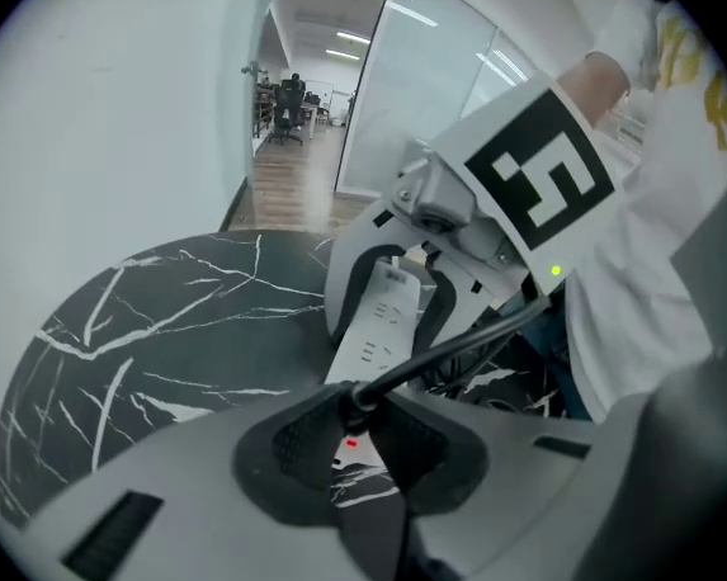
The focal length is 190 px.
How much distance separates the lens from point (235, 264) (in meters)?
0.181

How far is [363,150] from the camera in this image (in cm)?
162.9

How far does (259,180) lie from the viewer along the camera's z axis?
1717mm

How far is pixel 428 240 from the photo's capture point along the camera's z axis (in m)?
0.108

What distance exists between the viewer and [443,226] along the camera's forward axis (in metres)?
0.085

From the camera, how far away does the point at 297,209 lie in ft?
5.071

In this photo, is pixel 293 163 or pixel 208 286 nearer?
pixel 208 286

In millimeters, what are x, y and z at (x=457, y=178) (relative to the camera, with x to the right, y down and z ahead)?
(39, -46, 69)

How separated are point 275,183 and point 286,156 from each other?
38.94 inches

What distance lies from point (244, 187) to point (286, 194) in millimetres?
413

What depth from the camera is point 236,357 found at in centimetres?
12.7

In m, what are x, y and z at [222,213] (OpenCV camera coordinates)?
(-0.981, -0.549, 1.094)

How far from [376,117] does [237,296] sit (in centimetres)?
203.7

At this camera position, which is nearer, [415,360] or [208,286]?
[415,360]

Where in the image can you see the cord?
(466,344)

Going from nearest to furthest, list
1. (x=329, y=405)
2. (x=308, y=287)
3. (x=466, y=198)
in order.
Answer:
(x=466, y=198)
(x=329, y=405)
(x=308, y=287)

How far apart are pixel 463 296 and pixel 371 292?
0.252 ft

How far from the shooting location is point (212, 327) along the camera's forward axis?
0.134m
